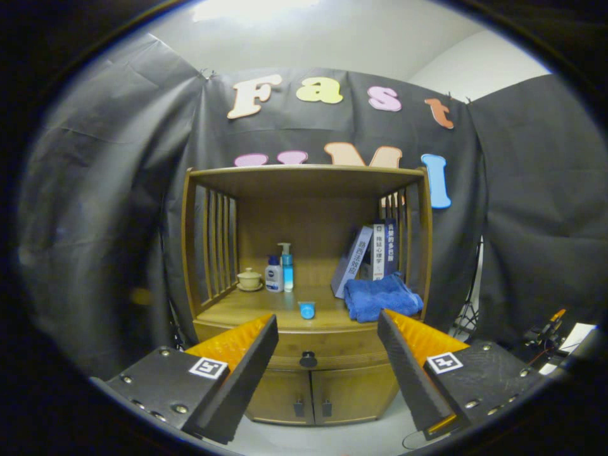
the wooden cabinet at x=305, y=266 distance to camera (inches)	29.0
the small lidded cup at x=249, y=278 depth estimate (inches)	25.1
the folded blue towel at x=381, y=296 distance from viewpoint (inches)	16.6
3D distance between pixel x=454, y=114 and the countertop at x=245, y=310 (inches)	63.4
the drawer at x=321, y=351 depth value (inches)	14.7
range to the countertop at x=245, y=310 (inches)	18.8
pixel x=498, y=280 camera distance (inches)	28.7
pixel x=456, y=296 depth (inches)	33.4
